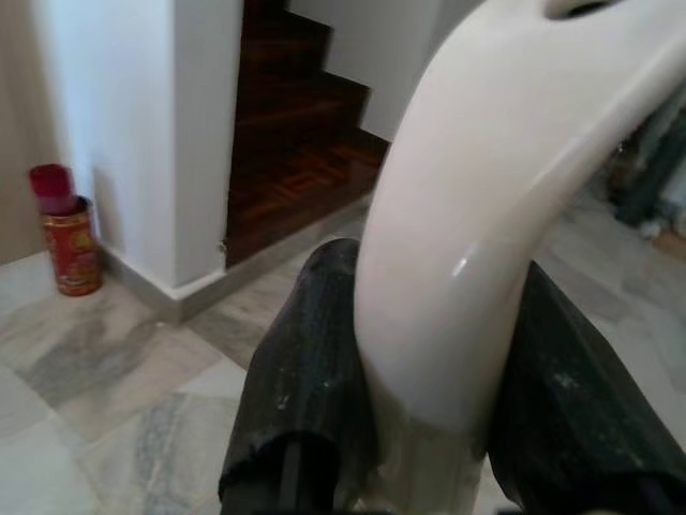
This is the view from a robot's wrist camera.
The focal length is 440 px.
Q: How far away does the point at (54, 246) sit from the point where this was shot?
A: It's about 36.7 inches away.
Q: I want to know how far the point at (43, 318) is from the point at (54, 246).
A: Straight line: 6.4 inches.
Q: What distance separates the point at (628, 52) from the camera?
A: Somewhere near 2.4 inches.
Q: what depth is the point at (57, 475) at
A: The camera is 29.2 inches from the point at (57, 475).
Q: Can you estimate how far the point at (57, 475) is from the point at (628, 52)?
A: My estimate is 37.6 inches.
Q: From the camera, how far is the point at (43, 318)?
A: It's roughly 37.4 inches from the lens.
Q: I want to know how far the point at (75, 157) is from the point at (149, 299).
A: 14.3 inches or so.
